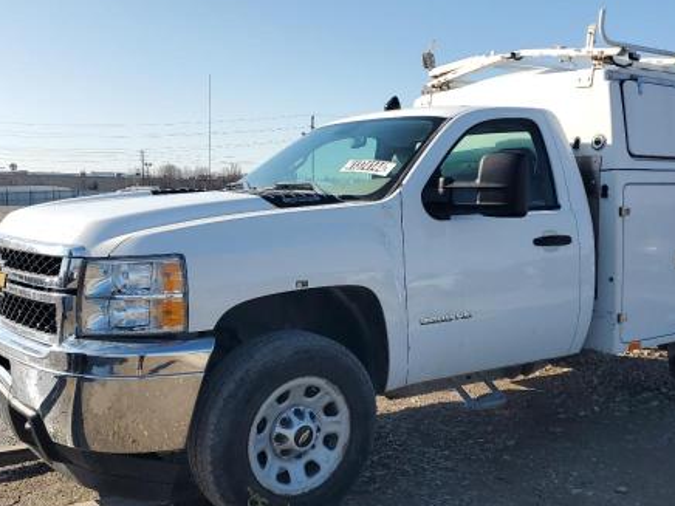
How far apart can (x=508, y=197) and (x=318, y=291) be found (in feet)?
3.64

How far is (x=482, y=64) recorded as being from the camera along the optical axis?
245 inches

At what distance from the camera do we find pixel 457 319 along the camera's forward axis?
424 cm

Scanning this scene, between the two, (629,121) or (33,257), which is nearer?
(33,257)

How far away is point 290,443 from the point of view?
3727 millimetres

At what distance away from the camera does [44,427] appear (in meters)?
3.48

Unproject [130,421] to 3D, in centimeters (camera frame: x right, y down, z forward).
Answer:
(-87, 72, 335)

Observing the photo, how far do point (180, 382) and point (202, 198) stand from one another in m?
1.04

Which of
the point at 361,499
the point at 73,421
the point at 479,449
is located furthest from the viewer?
the point at 479,449

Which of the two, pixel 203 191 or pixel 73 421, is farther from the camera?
pixel 203 191

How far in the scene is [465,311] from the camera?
4.26m

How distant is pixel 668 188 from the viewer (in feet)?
17.6

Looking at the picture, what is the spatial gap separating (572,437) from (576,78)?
2.50 metres

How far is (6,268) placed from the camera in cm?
398

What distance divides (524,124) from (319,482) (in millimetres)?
2531

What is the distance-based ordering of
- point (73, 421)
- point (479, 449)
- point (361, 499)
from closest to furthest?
point (73, 421) → point (361, 499) → point (479, 449)

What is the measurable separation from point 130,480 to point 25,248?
1.19m

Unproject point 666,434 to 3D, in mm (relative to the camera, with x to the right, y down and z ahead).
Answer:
(2338, 1288, 5342)

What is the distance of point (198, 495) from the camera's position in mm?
4233

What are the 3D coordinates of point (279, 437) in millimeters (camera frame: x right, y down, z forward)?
(-275, 879, 3718)

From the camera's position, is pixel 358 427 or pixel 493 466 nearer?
pixel 358 427

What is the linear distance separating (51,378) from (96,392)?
0.78ft

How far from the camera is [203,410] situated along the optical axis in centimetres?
353
